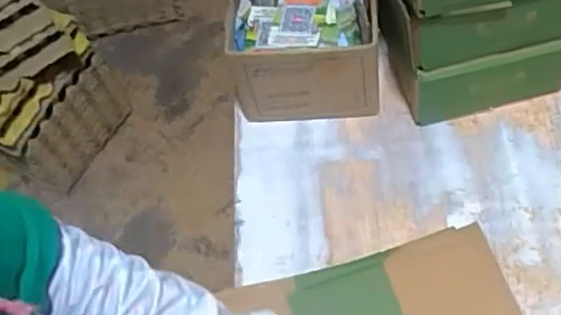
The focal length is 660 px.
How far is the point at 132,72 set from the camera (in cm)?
187.0

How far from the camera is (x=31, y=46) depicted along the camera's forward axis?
1335 mm

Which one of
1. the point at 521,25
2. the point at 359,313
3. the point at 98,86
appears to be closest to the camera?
the point at 359,313

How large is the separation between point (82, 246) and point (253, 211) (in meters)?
0.343

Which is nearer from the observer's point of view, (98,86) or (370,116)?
(370,116)

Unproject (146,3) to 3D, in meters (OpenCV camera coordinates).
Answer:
(-0.345, -0.407, 1.805)

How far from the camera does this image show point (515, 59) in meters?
0.712

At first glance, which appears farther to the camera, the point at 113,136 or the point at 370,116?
the point at 113,136

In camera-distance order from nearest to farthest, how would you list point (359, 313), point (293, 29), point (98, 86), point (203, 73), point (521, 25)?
point (359, 313), point (521, 25), point (293, 29), point (98, 86), point (203, 73)

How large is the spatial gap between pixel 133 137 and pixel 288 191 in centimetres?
103.9

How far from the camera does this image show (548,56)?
719mm

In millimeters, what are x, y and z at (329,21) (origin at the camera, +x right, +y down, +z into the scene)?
(58, -155, 753)

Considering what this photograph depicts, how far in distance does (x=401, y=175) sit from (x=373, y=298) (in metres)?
0.191

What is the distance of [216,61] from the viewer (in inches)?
74.69

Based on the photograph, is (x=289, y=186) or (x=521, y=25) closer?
(x=521, y=25)

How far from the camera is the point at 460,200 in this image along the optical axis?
2.346 feet

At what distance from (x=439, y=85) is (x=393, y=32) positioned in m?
0.091

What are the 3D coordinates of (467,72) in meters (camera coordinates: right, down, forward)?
(0.207, -0.094, 0.711)

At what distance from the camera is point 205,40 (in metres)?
1.900

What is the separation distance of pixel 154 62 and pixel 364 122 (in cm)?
119.8

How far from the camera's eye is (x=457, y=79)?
0.716 meters

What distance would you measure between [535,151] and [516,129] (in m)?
0.035

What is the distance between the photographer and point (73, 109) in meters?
1.557
